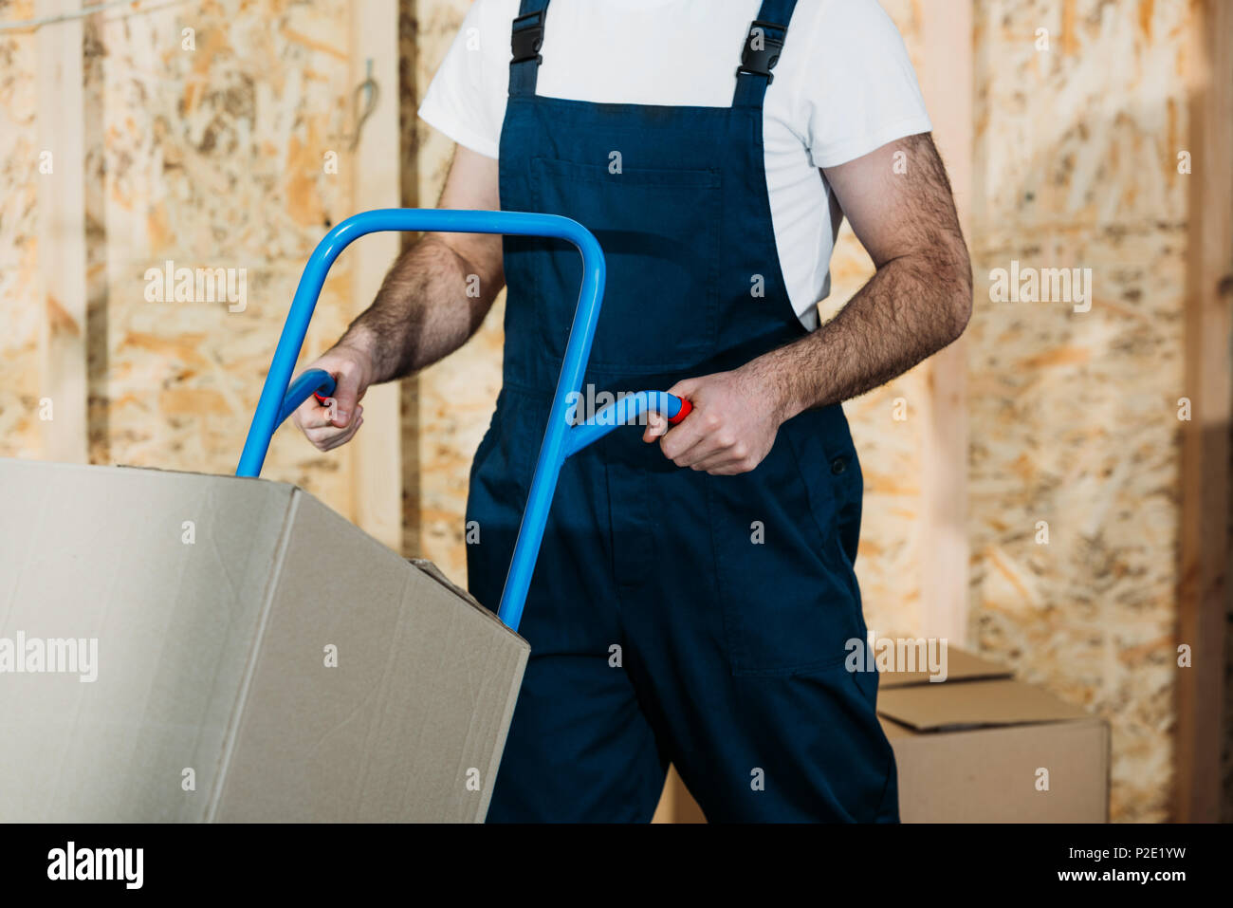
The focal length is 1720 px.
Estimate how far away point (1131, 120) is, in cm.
261.3
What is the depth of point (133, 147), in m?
2.602
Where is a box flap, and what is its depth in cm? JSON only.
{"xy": [974, 706], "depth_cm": 227.0}
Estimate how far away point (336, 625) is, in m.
1.291
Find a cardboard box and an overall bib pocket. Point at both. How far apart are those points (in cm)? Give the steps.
Cardboard box: at (991, 747), depth ~ 218.6 cm
Overall bib pocket: at (630, 242), depth ~ 178.8 cm
Offset in the image plane ~ 75.1 cm
Depth offset = 218.6 - 178.8 = 39.8 cm
Total distance = sqrt(offset in the image plane**2 + depth offset**2) = sqrt(75.1**2 + 39.8**2) = 85.0 cm
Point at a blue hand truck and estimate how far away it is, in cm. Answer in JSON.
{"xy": [565, 386], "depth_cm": 151.4}
